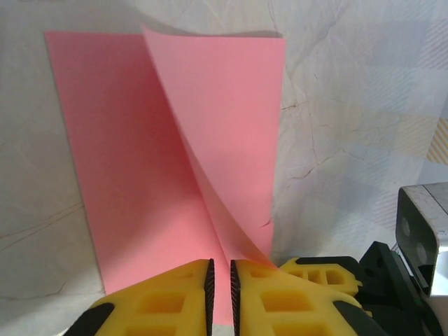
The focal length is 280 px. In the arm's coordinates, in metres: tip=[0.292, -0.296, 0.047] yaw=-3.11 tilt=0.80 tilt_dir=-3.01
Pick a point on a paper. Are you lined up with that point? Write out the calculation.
Paper: at (173, 147)
Spot straight below the gripper: (171, 237)
Offset right in the image ≈ 0.003 m
Offset up in the image ≈ 0.038 m
Image right, in the arm's axes = (cos(yaw), sin(yaw)) = (cos(-3.11), sin(-3.11)) = (-1.000, -0.032)
Image up, in the arm's axes = (-sin(yaw), cos(yaw)) = (0.032, -1.000)
Move = offset right × image right + offset up × image up = 0.003 × (-1.000, -0.032) + 0.038 × (0.032, -1.000) = (-0.002, -0.038) m
New position = tip + move = (0.292, -0.296) + (-0.002, -0.038) = (0.290, -0.334) m
Distance to move = √((-0.002)² + (-0.038)²) = 0.038 m
Lined up (within 0.02 m)? 0.038 ≥ 0.02, so no
